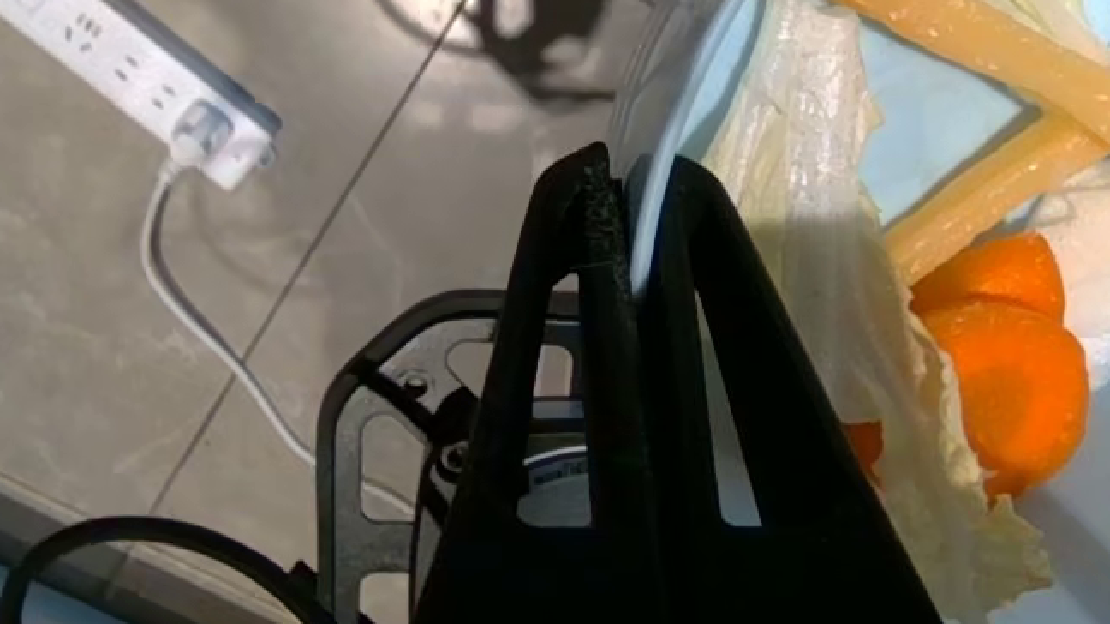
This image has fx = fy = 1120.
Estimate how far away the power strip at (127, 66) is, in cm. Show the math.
Real span ≈ 6.4 cm
Opposite edges: (104, 97), (161, 22)
Span in pixels = √((161 - 104)² + (97 - 22)²) = 94 px
Distance from the camera = focal length × real span / span in pixels = 1120 × 6.4 / 94 = 76.3 cm
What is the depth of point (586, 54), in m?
0.78
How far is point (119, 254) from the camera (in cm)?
83.7
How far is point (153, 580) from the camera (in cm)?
96.5
